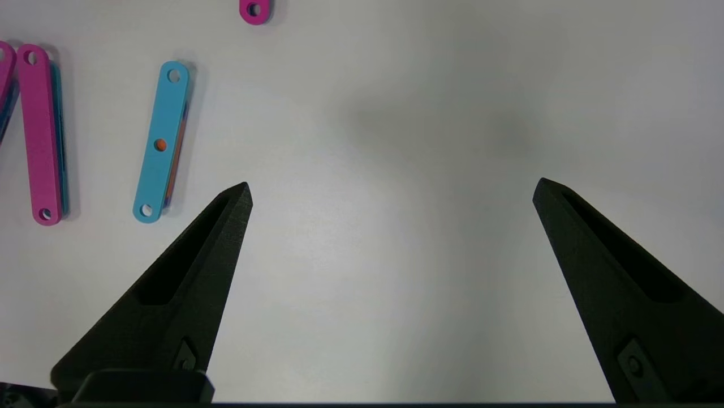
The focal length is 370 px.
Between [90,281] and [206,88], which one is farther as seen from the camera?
[90,281]

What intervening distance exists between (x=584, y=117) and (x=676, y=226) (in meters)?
0.12

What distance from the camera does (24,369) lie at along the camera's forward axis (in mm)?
310

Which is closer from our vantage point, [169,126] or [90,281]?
[169,126]

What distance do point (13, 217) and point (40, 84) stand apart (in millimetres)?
110

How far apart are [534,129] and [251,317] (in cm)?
26.6

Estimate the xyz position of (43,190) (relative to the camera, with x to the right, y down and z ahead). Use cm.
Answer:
(-24.0, -1.4, 27.3)

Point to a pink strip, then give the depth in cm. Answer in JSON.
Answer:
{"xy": [39, 135], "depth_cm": 26.6}

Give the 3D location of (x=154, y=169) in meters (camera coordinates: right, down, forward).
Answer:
(-0.154, -0.029, 0.269)

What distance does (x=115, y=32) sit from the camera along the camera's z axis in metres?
0.26

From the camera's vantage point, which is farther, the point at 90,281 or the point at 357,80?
the point at 90,281

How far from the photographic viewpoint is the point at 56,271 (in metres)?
0.30

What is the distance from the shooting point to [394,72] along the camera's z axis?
26.8 cm

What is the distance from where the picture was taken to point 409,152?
10.93 inches

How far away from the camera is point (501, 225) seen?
0.29 m

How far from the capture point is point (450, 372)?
0.31 metres

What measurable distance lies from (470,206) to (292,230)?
139 mm

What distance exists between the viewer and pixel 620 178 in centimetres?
27.9
